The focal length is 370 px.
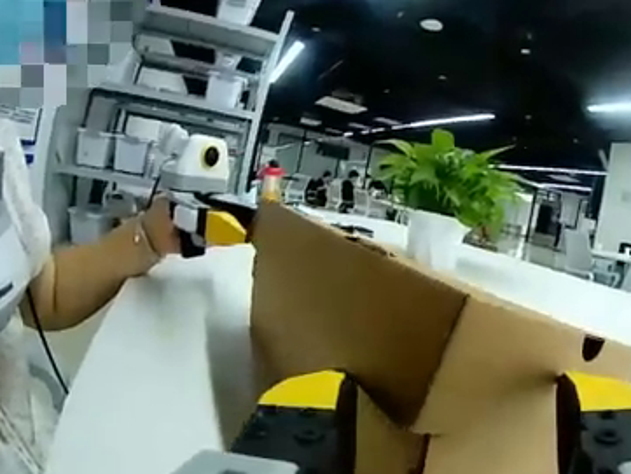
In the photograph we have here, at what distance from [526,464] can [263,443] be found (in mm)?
107

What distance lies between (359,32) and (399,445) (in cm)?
430.4

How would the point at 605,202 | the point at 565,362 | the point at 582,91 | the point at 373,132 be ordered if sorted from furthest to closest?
the point at 373,132, the point at 605,202, the point at 582,91, the point at 565,362

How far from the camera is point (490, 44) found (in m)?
3.009

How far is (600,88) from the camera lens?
2.790 m

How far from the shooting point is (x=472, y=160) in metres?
0.815

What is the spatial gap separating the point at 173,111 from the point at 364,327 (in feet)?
9.824

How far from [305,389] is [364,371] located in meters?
0.024

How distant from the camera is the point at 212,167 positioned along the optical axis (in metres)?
0.417

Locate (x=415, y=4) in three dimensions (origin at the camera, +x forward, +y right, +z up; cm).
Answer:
(280.5, 76.4, 213.3)

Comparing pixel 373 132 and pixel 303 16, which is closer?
pixel 303 16

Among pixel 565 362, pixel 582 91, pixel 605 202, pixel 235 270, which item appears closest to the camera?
pixel 565 362

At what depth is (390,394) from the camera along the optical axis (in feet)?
0.335

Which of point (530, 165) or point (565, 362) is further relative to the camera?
point (530, 165)

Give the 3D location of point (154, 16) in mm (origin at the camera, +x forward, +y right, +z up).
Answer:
(2136, -1309, 1465)

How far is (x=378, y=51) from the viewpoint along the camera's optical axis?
4.003 m

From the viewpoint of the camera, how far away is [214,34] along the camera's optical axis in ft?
7.810

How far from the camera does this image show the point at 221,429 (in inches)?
8.20

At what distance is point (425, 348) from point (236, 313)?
0.338 metres

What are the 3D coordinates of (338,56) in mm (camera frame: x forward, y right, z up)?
(4470, 175, 2350)

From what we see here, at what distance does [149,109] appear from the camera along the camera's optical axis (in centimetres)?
273.8

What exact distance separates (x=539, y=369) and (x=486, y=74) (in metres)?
4.456

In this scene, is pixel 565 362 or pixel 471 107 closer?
pixel 565 362
